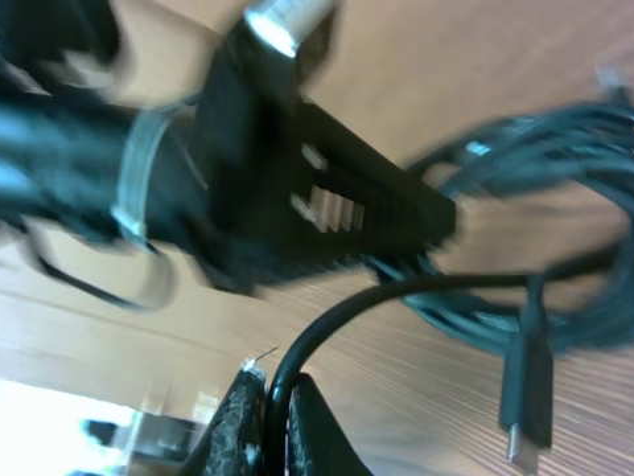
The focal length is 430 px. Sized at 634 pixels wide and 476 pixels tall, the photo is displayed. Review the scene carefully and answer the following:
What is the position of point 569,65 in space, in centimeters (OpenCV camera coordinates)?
(16.0, -11.0, 28.2)

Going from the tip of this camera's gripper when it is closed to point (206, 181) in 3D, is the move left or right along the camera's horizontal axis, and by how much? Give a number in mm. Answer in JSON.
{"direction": "left", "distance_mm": 28}

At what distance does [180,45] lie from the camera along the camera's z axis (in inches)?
31.30

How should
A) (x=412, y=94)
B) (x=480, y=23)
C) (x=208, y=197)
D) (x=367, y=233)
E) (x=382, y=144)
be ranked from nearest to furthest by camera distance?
(x=208, y=197) → (x=367, y=233) → (x=480, y=23) → (x=412, y=94) → (x=382, y=144)

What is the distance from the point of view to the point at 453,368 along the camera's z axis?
292 mm

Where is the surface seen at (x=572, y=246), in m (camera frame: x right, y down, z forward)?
(0.138, 0.005, 0.241)

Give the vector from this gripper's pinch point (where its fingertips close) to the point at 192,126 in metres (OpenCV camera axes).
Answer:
(-0.033, -0.070, 0.040)

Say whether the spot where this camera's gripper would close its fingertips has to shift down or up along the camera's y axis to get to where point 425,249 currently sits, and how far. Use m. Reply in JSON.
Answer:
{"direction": "up", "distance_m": 0.030}

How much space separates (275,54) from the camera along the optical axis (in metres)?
0.174

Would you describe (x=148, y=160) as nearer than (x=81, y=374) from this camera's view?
Yes

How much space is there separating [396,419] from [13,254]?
2.340 ft

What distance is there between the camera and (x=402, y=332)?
35.6 centimetres

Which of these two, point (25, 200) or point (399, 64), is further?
point (399, 64)

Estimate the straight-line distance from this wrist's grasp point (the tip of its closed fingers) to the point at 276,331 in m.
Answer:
0.548

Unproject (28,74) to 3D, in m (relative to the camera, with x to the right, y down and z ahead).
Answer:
(-0.108, -0.061, 0.152)

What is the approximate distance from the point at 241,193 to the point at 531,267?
7.65 inches

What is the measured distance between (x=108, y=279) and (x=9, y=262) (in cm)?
16.5

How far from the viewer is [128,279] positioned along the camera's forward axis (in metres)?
0.789

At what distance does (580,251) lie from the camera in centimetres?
23.7

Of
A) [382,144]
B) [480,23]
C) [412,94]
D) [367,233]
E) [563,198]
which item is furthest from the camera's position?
[382,144]

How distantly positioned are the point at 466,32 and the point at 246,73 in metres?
0.344

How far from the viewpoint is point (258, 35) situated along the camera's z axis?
0.174 meters

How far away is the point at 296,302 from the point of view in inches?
23.27

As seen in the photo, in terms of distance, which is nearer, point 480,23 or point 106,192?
point 106,192

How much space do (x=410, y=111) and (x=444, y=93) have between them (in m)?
0.054

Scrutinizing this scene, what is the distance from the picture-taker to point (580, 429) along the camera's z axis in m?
0.208
